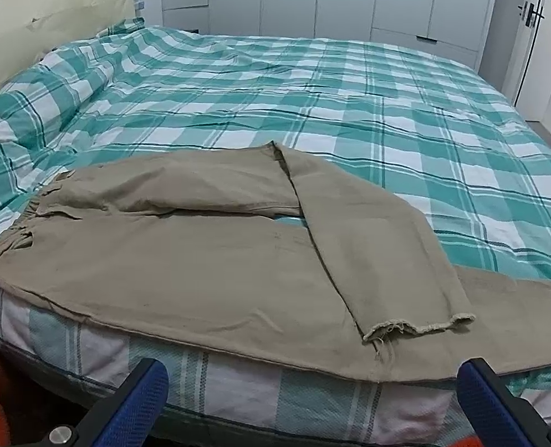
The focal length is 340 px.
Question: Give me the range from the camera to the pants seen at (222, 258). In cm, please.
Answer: 43.6 centimetres.

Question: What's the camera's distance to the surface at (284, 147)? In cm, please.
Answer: 63.1 centimetres.

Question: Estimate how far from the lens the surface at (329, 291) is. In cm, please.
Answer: 38.1 centimetres.

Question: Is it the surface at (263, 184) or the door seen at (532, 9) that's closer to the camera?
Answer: The surface at (263, 184).

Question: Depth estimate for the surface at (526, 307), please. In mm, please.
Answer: 346 millimetres.

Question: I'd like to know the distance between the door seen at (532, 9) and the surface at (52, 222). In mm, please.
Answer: 2893 millimetres.

